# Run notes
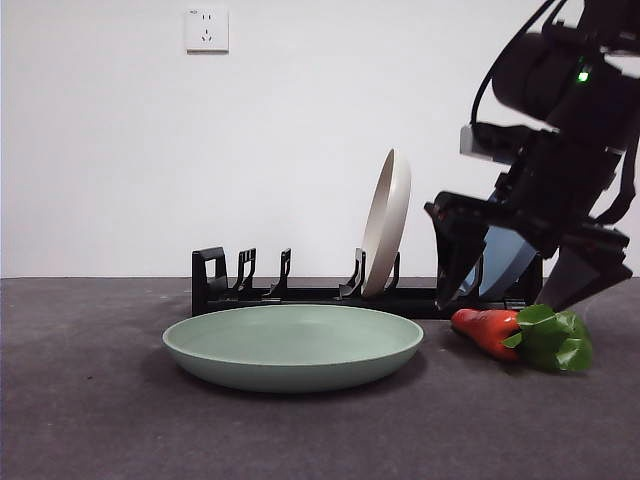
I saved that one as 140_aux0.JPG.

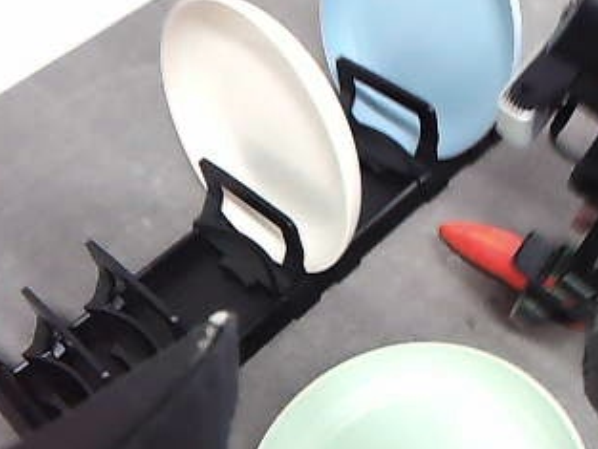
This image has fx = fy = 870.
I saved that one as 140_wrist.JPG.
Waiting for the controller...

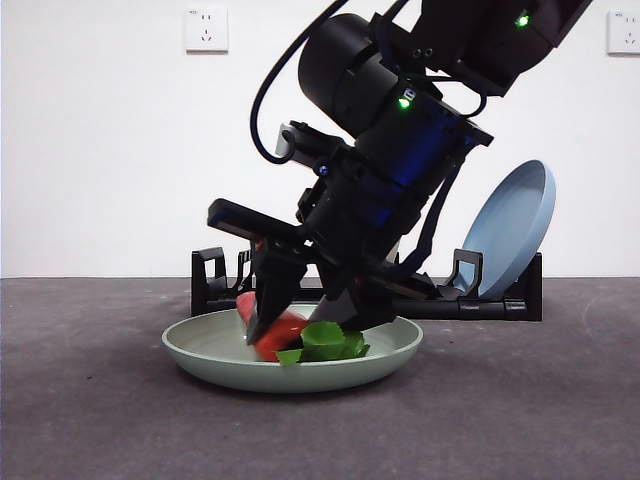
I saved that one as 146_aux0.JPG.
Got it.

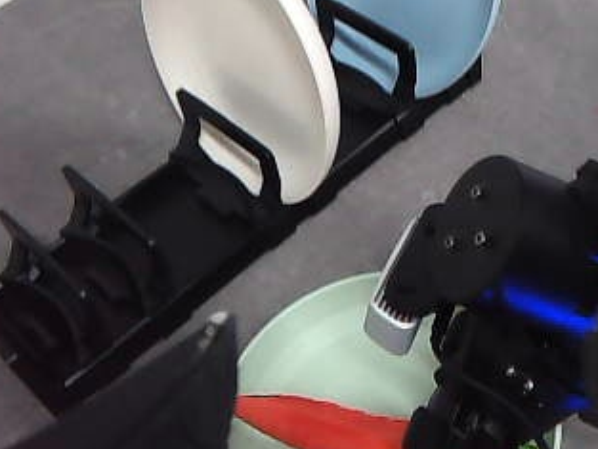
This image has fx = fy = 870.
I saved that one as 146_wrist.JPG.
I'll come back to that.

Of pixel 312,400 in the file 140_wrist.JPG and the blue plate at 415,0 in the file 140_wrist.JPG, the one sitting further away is the blue plate at 415,0 in the file 140_wrist.JPG.
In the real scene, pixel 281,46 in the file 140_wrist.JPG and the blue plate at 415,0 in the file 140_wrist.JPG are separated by 7 in, point to point.
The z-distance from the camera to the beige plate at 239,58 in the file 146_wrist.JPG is 25 in.
